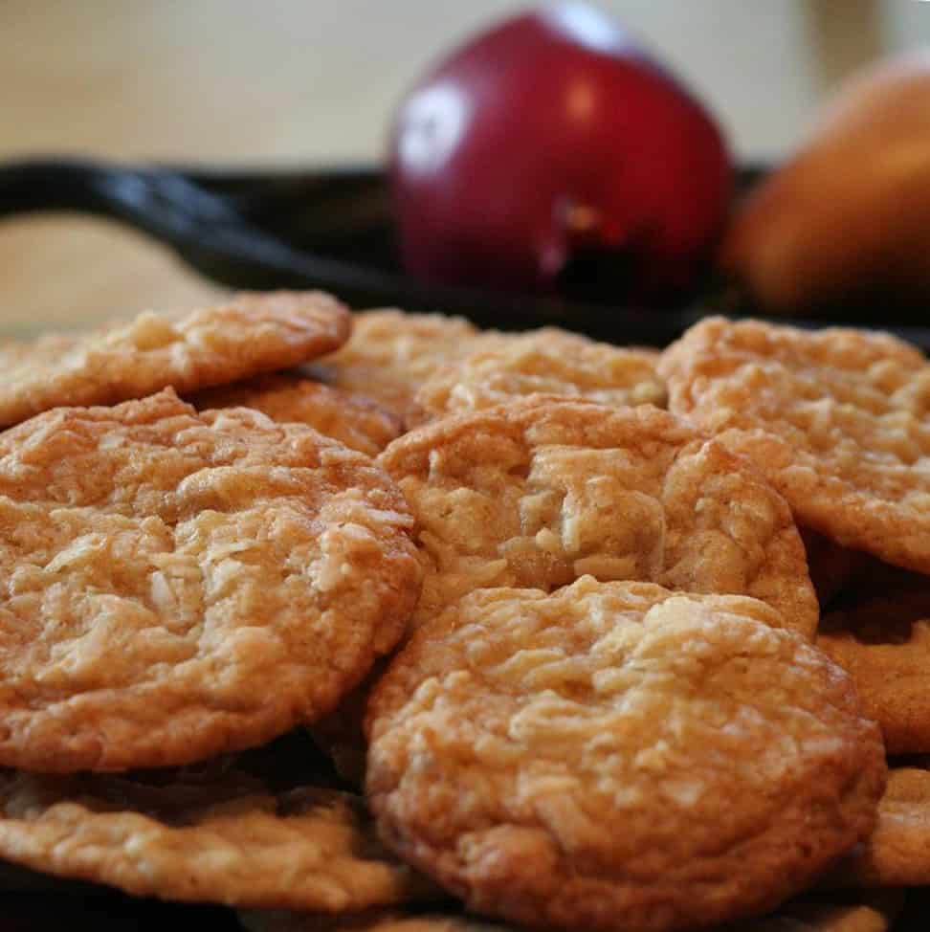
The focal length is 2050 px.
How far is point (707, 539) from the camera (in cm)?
31.8
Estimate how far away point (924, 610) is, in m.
0.337
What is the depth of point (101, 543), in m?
0.304
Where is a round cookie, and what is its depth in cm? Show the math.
Location: (593, 507)
Edge pixels: (379, 461), (800, 542)
Apparent size = sqrt((800 - 379)**2 + (542 - 461)**2) = 429 px
Actual size ~ 6.7 cm
Depth = focal length * actual size / apparent size = 2050 * 6.7 / 429 = 32.0 cm
